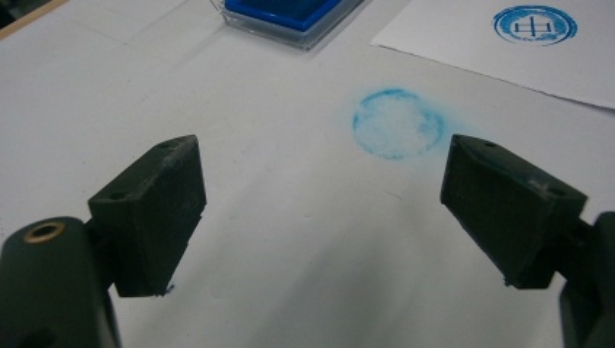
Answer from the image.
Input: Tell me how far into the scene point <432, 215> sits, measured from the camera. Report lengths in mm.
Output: Depth: 133 mm.
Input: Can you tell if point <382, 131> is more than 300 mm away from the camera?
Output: Nope
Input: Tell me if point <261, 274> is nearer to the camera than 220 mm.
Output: Yep
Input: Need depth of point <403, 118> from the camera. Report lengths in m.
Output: It's roughly 0.167 m from the lens.
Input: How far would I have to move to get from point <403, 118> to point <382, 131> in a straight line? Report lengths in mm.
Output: Roughly 14 mm in a straight line.
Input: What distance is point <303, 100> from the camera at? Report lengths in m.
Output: Its depth is about 0.187 m.
